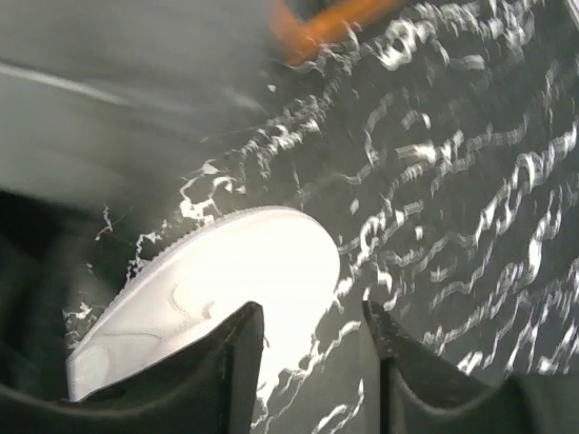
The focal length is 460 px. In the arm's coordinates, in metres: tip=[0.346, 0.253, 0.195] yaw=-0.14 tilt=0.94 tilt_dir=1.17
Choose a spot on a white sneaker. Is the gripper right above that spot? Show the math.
White sneaker: pixel (259, 257)
Where the gripper would land: (245, 293)
Error right in the picture ≈ 0.009 m
Error up in the picture ≈ 0.020 m
Picture right, in the arm's axes = (cos(yaw), sin(yaw)) = (cos(-0.14), sin(-0.14)) = (0.990, -0.140)
Picture up, in the arm's axes = (-sin(yaw), cos(yaw)) = (0.140, 0.990)
Move = error right · picture right + error up · picture up = 0.009 · (0.990, -0.140) + 0.020 · (0.140, 0.990) = (0.012, 0.019) m
Target = tip + move = (0.346, 0.253) + (0.012, 0.019) = (0.358, 0.272) m
Distance to move = √(0.012² + 0.019²) = 0.022 m
Lined up (within 0.02 m)? 0.022 ≥ 0.02, so no
